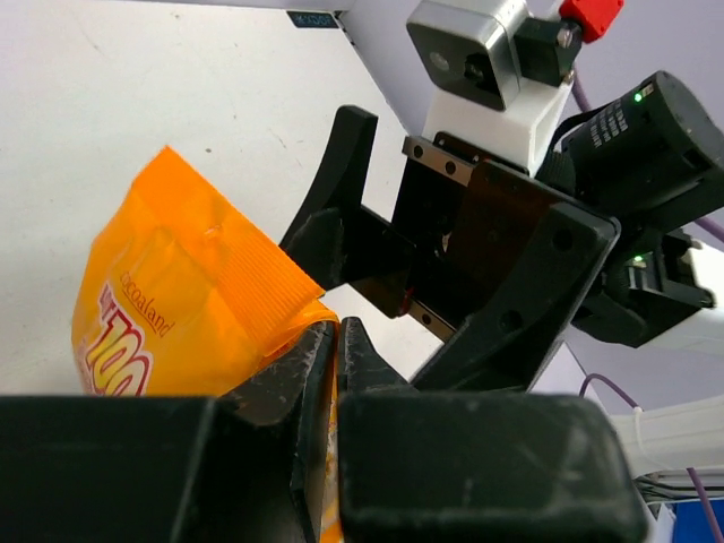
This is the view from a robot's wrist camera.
> Depth to the spot at pixel column 613, row 352, please. Use centimetres. Answer in a sentence.
The camera is 77.9 cm from the spot at pixel column 613, row 352.
> distance camera the spot at pixel column 32, row 291
Use centimetres. Tell me briefly.
Close to 37.3 cm.
> how far past the spot at pixel column 207, row 213 is the spot at pixel column 663, row 35, depth-wise
Use centimetres. Answer in a sentence.
The spot at pixel column 663, row 35 is farther by 40.3 cm.
> How much farther than the spot at pixel column 206, row 209 is the spot at pixel column 572, row 152 from the camera in centimetres? Answer in a sentence.
It's 5.4 cm deeper.
> What's the distance from my viewpoint to the spot at pixel column 178, row 113 in centimetres? Tell me briefly.
Roughly 52.4 cm from the viewpoint.
